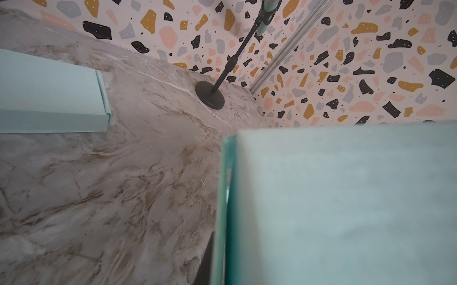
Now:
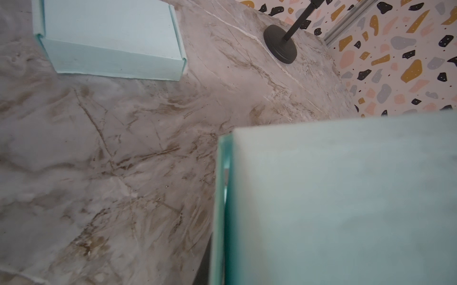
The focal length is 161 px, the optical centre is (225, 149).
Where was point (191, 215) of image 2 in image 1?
[112, 261]
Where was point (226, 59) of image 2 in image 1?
[157, 109]
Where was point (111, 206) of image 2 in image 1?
[6, 270]
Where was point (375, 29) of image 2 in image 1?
[281, 83]
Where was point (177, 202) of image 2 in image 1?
[96, 250]
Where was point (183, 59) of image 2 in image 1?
[108, 114]
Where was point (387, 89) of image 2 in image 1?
[297, 124]
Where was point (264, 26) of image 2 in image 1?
[195, 82]
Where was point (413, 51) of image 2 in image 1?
[306, 98]
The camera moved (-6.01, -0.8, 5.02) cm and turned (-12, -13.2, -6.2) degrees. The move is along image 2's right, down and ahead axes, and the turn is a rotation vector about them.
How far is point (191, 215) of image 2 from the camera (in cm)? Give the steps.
Match in image 1: (112, 261)
Lens distortion: small, but non-square pixels can throw off triangulation
Estimated depth ≈ 21.2 cm
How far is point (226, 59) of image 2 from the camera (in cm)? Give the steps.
Match in image 1: (157, 109)
Lens distortion: small, but non-square pixels can throw off triangulation
Estimated depth ≈ 33.9 cm
